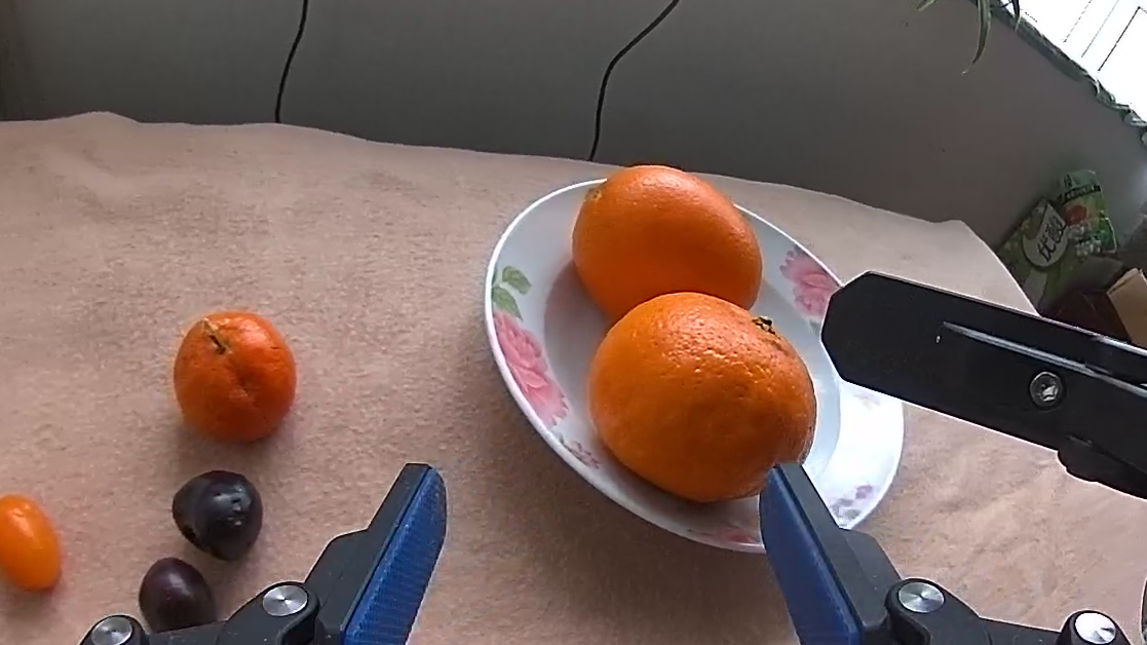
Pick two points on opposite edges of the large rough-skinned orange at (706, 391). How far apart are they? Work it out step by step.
Physical span ≈ 6.2 cm
Endpoints: (616, 457), (782, 337)
Span in pixels = √((782 − 616)² + (457 − 337)²) = 205 px
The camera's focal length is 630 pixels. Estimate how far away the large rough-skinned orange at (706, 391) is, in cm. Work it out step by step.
Distance from the camera = focal length × physical span ÷ span in pixels = 630 × 6.2 ÷ 205 = 19.1 cm
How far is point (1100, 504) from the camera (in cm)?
30.4
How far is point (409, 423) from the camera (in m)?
0.202
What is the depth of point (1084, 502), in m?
0.301
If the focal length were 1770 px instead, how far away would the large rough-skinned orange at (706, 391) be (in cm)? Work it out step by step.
Distance from the camera = focal length × physical span ÷ span in pixels = 1770 × 6.2 ÷ 205 = 53.5 cm
